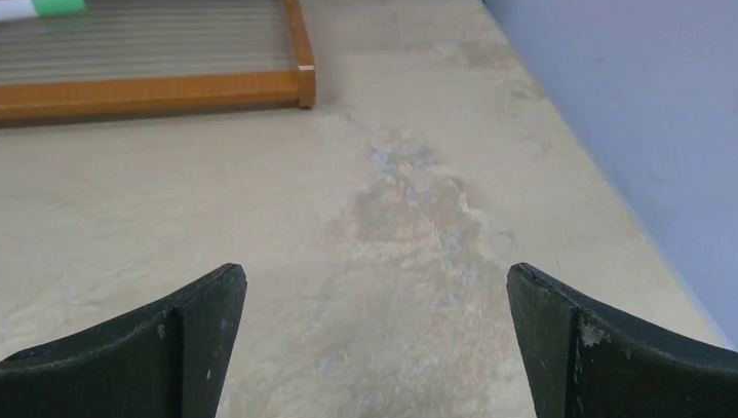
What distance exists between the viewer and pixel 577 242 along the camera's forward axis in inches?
10.65

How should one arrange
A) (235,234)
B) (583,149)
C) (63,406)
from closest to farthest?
(63,406) < (235,234) < (583,149)

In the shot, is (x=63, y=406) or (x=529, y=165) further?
(x=529, y=165)

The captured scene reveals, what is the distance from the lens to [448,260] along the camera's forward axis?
252 millimetres

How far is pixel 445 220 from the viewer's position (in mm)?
270

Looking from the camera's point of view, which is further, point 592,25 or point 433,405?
point 592,25

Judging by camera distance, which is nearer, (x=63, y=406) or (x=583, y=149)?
(x=63, y=406)

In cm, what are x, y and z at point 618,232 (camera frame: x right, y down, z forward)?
(16.0, 1.5, 27.9)

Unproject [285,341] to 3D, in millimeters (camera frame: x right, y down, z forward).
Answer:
(-40, 64, 214)

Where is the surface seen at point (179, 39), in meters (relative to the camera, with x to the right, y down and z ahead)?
(-0.144, -0.128, 0.342)

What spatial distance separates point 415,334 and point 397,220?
7.1cm

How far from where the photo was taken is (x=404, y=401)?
7.97 inches

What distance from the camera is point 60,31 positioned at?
0.32 meters

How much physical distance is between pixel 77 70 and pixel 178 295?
0.27 metres

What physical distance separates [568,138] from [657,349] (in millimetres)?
285

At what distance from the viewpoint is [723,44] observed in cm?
24.7

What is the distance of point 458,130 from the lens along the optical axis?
32.0 centimetres

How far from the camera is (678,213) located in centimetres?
28.2

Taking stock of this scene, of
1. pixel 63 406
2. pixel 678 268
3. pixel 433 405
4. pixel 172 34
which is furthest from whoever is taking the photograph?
pixel 172 34

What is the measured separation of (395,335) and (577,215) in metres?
0.15

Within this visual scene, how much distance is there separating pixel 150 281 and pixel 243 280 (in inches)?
3.84

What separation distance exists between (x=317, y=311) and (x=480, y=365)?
0.09 meters

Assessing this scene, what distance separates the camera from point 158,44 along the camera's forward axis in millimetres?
336
